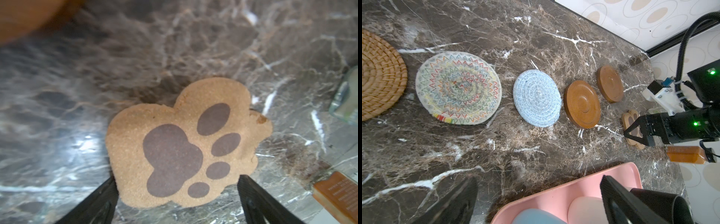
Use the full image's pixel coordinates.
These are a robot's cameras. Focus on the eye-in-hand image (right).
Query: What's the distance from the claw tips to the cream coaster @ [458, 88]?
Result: 16.5cm.
